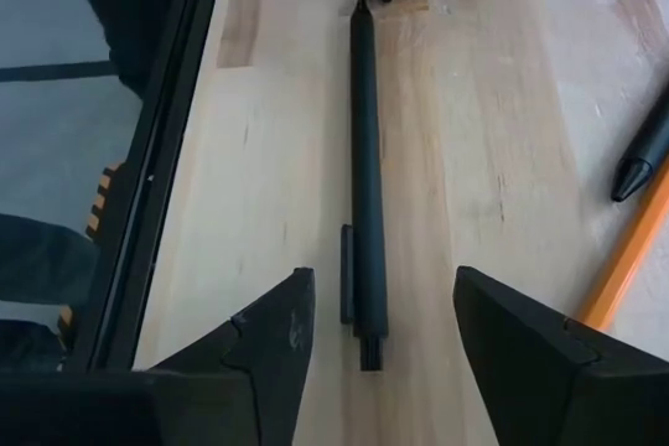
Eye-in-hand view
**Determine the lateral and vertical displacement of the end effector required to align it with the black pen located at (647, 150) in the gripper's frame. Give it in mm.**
81mm to the right / 33mm up

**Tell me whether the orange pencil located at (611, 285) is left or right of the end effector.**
Right

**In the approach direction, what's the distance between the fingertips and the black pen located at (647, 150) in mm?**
30mm

